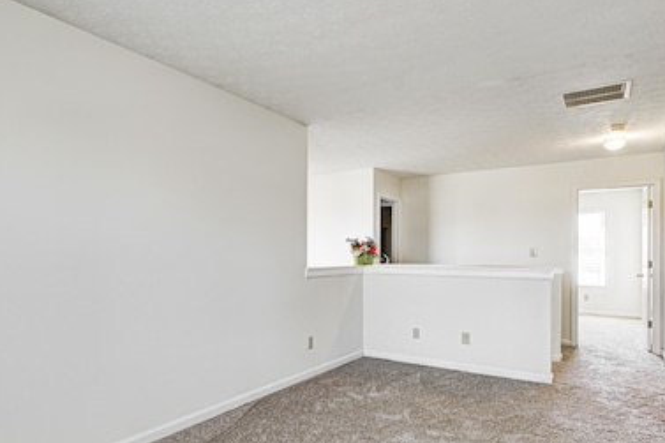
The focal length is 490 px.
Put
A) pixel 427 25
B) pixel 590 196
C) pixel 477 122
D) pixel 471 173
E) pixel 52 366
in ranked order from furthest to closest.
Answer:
pixel 590 196
pixel 471 173
pixel 477 122
pixel 427 25
pixel 52 366

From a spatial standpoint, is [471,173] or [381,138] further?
[471,173]

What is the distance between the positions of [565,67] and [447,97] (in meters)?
0.83

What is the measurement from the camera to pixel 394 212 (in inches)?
296

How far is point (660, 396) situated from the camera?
4.18 meters

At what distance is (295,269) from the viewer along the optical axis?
4.24 m

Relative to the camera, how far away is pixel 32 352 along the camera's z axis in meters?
2.20

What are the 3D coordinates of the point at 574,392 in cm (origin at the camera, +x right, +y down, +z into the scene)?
(194, 141, 417)

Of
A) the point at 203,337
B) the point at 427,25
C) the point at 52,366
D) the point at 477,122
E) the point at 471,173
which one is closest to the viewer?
the point at 52,366

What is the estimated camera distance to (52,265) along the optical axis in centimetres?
232

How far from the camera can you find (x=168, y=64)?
3.07 m

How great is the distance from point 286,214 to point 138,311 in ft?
5.59

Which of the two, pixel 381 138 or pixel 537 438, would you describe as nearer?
pixel 537 438

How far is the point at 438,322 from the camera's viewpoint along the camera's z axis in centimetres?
496

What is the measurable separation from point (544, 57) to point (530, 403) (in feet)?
8.02

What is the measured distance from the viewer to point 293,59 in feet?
10.1

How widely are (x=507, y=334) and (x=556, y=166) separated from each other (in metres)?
2.89

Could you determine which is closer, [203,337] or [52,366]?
[52,366]

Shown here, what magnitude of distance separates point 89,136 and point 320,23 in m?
1.37

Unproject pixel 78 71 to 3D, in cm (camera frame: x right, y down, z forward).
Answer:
(-136, -80, 253)

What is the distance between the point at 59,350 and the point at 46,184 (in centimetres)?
84

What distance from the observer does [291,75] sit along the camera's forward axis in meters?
3.34

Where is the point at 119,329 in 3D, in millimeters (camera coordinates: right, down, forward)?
(-1223, 615, 2636)
